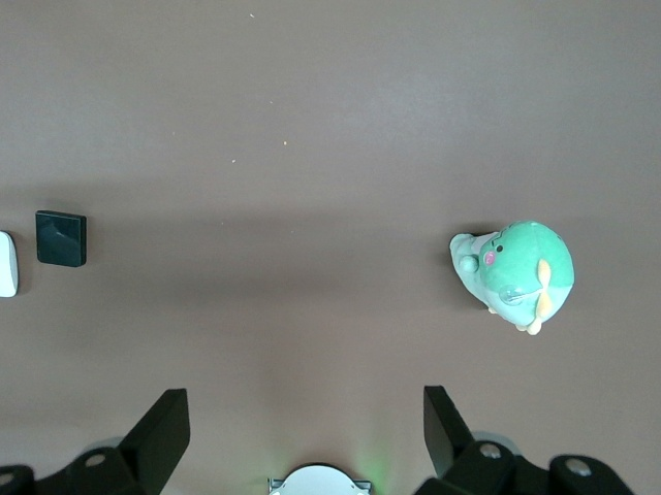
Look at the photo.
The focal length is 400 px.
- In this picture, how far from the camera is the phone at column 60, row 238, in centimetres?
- 62.7 cm
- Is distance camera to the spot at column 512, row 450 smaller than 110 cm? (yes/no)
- yes
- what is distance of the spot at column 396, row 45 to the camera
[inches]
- 21.6 in
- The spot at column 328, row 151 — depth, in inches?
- 23.2 in
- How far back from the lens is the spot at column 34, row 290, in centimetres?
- 67.1 cm
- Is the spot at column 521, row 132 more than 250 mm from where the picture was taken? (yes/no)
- yes
